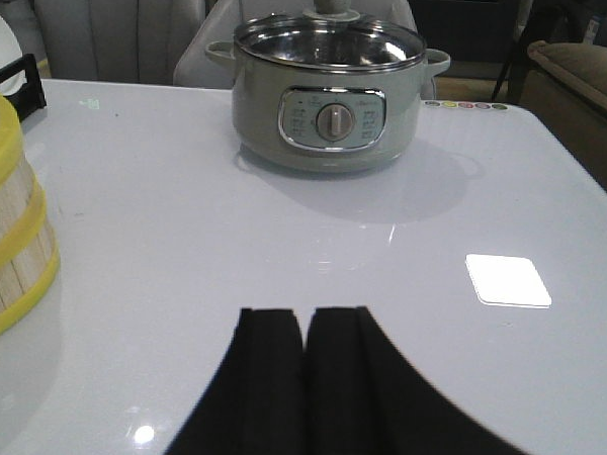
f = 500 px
[INFO] extra depth of the spot at column 370, row 2 over the spot at column 65, row 274 (inches): 18.6
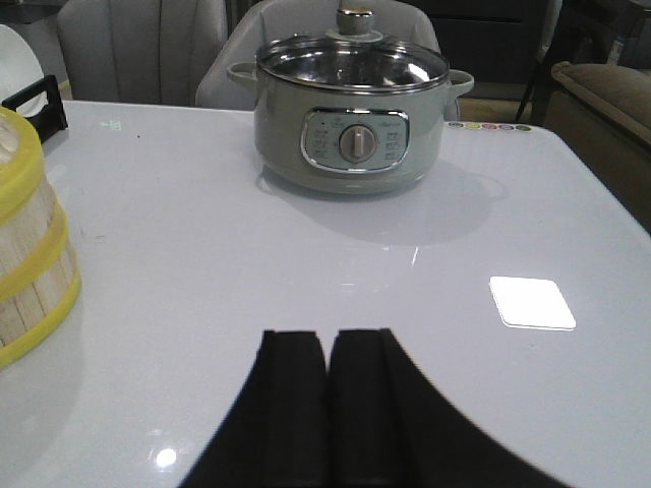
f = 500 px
[INFO] extra depth of the spot at column 575, row 187 over the spot at column 541, row 351 (inches): 10.1
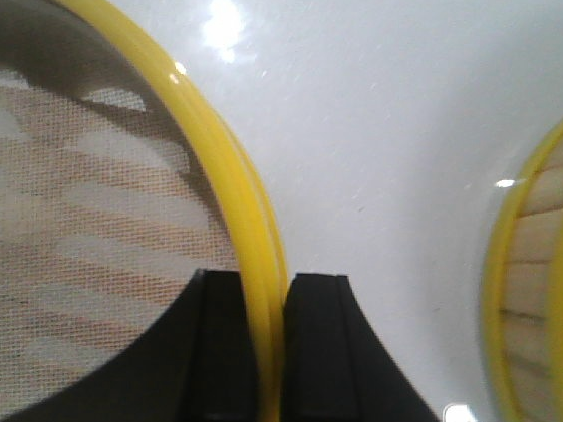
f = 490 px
[INFO] extra depth of the spot at column 368, row 143 over the spot at column 72, row 253 (inches): 1.2
